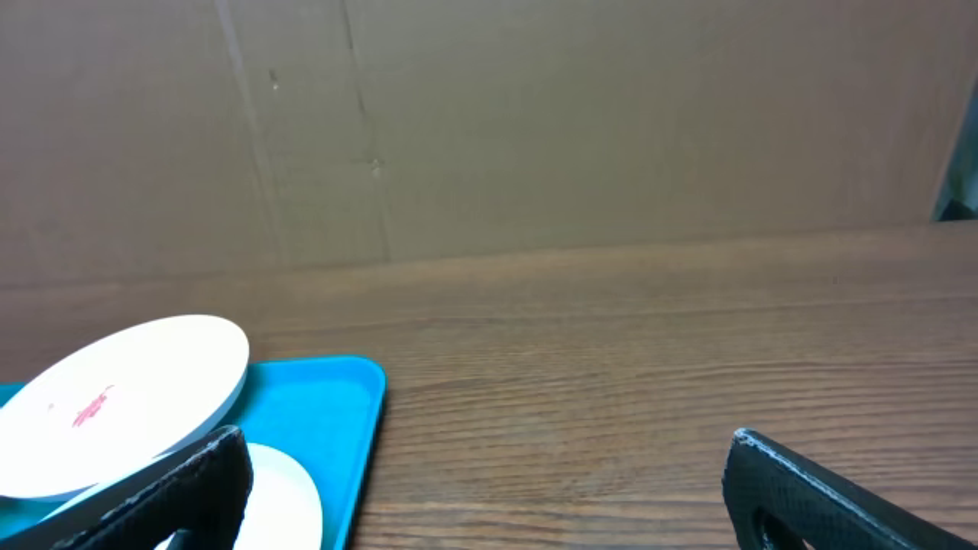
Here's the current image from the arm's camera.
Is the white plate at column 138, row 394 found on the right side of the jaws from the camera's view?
No
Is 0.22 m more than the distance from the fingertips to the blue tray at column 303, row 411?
No
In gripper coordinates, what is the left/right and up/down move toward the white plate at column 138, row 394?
Left: 28.9 cm, then down: 19.0 cm
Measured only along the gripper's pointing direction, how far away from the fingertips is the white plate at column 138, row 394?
25.5 cm
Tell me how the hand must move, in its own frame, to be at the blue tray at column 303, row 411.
Left: 14.5 cm, then down: 19.0 cm, then forward: 23.6 cm
